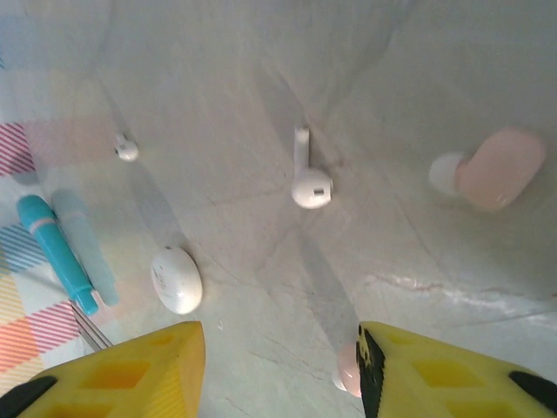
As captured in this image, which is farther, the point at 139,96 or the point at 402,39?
the point at 139,96

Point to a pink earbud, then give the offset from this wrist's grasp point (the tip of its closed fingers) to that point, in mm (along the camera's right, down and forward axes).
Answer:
(500, 170), offset (55, -45, -9)

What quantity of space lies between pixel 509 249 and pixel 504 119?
0.037 m

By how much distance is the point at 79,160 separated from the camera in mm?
377

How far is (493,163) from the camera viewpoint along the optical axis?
8.5 centimetres

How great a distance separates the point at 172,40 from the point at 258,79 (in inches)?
2.88

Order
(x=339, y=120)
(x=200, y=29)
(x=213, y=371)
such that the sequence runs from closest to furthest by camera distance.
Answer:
(x=339, y=120) → (x=200, y=29) → (x=213, y=371)

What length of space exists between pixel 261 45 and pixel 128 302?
34.4 cm

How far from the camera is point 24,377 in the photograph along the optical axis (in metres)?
0.646

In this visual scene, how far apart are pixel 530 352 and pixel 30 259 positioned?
2.475 feet

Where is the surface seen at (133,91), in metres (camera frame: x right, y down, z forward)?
(-0.099, -0.084, 0.240)

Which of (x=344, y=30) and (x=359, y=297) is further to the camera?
(x=359, y=297)

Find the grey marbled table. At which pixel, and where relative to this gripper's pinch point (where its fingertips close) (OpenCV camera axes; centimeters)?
(261, 70), offset (-0.7, -9.6, 5.5)

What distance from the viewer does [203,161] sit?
0.654 ft

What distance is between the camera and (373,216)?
12.7 cm

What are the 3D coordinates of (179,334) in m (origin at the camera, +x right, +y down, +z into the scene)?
(-0.022, 0.029, 0.081)

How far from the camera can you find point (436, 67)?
9.8cm

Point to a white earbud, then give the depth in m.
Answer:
(309, 185), 0.133 m

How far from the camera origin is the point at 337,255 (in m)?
0.145

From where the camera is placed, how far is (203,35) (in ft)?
0.555
